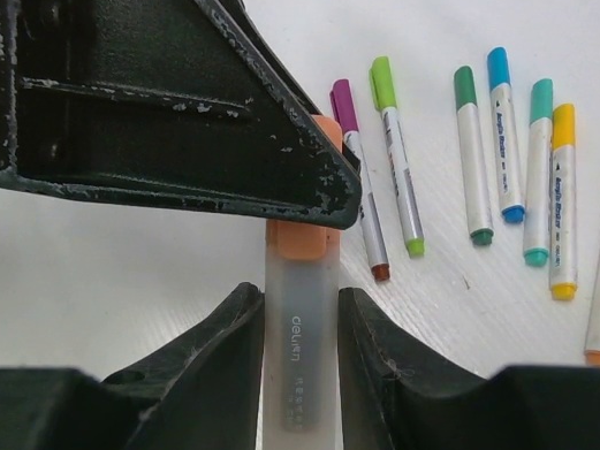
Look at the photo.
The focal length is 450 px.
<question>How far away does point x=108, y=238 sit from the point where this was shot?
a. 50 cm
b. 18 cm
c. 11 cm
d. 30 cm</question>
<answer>d. 30 cm</answer>
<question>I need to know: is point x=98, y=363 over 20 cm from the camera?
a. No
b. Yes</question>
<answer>b. Yes</answer>
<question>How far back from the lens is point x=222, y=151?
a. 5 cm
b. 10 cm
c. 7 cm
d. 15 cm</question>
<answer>b. 10 cm</answer>
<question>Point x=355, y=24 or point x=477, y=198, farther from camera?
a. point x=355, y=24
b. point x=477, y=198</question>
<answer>a. point x=355, y=24</answer>
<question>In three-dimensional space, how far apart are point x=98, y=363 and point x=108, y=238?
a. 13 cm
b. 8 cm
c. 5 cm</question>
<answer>b. 8 cm</answer>
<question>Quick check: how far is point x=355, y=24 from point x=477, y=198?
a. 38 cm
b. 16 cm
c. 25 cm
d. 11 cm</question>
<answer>b. 16 cm</answer>
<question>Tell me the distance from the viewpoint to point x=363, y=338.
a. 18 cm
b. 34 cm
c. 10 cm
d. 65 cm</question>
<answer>c. 10 cm</answer>
